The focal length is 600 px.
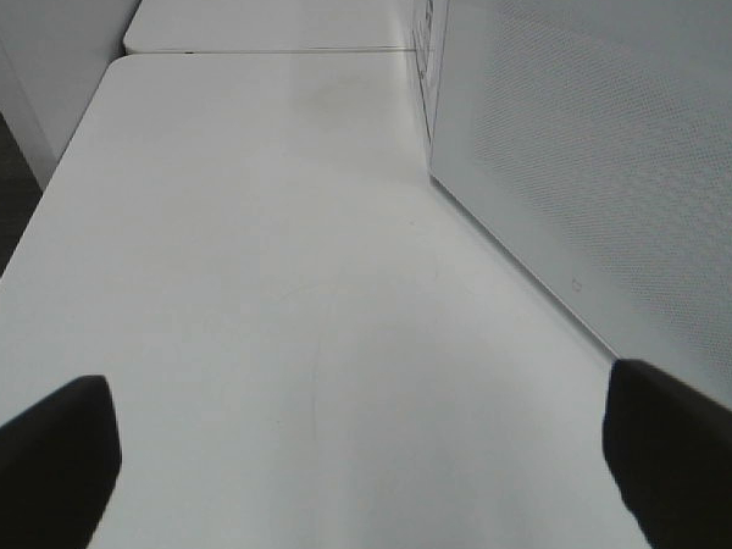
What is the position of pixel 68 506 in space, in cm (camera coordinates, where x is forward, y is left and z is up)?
(10.3, 5.0, -3.9)

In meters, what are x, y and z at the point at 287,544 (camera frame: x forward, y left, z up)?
(0.343, 0.044, -0.150)

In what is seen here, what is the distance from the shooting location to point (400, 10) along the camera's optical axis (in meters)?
0.74

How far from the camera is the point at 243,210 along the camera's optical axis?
0.51 metres

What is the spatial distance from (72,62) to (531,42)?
44.9 cm

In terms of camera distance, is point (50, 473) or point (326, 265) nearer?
point (50, 473)

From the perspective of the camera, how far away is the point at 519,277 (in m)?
0.47

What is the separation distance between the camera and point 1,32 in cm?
46.4

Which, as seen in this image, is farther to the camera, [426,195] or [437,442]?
[426,195]

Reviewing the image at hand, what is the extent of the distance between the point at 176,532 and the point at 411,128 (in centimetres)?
40.6

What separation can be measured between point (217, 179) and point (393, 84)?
224mm

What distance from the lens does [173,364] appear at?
16.42 inches

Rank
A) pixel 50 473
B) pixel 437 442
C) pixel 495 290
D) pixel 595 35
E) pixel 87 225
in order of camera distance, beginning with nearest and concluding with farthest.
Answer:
pixel 50 473 < pixel 595 35 < pixel 437 442 < pixel 495 290 < pixel 87 225

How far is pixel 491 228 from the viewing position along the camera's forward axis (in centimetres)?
48.7

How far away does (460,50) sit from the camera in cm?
42.8

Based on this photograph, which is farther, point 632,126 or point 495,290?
point 495,290

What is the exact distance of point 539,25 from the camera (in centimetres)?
35.5

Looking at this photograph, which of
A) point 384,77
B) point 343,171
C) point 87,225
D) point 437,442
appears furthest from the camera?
point 384,77

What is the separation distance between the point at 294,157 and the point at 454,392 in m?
0.27

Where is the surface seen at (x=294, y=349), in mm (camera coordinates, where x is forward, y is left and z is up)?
(425, 50, -53)

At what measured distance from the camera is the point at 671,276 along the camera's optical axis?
1.135ft

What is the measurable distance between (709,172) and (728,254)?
4.3 centimetres

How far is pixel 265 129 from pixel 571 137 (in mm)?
320
